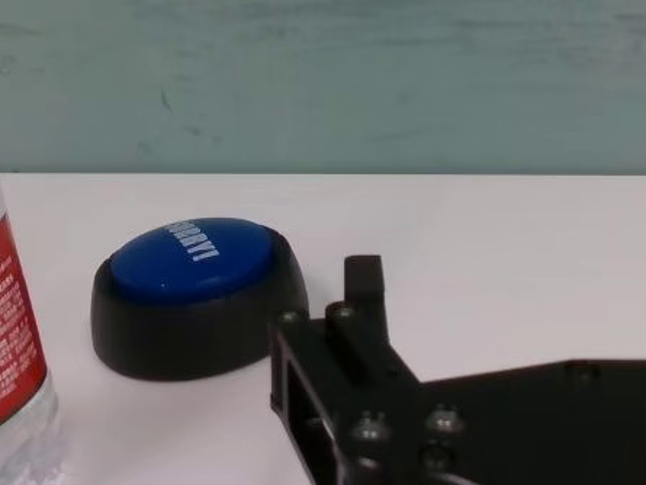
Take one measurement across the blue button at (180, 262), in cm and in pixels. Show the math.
True size ≈ 6.2 cm
Edges: (114, 276), (270, 245)
Size in the image = √((270 - 114)² + (276 - 245)²) = 159 px
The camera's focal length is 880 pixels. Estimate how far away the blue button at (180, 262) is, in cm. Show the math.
Depth = focal length · true size / size in the image = 880 · 6.2 / 159 = 34.3 cm
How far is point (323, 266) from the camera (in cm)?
40.7
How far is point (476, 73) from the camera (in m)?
0.48
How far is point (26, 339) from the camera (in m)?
0.26
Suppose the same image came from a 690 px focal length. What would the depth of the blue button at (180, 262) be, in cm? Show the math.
Depth = focal length · true size / size in the image = 690 · 6.2 / 159 = 26.9 cm
